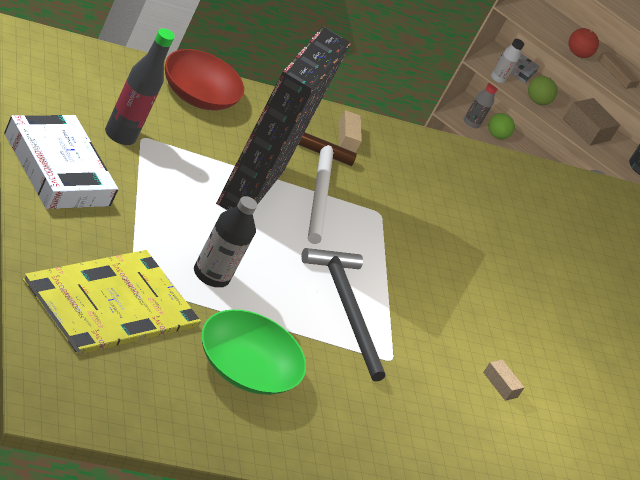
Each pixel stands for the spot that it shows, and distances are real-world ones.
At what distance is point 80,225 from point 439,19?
9.666ft

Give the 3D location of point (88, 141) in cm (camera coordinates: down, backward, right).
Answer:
(-17.0, -349.9, -39.8)

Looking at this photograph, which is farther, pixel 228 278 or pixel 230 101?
pixel 230 101

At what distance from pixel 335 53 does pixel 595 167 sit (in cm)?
204.9

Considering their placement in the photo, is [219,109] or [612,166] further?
[612,166]

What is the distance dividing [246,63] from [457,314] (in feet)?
6.761

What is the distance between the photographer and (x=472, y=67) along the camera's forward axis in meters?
5.284

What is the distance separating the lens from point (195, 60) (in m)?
3.844

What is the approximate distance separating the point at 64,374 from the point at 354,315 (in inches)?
22.88

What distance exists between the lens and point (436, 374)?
3487 mm

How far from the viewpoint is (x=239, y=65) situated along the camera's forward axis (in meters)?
5.531

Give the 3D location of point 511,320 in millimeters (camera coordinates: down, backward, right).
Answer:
(146, -3691, 348)

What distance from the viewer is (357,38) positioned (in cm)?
588.7

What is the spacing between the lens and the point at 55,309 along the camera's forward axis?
3.194 metres

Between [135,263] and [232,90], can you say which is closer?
[135,263]

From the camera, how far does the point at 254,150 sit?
3.501 m

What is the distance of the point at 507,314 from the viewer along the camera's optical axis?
3.699 meters
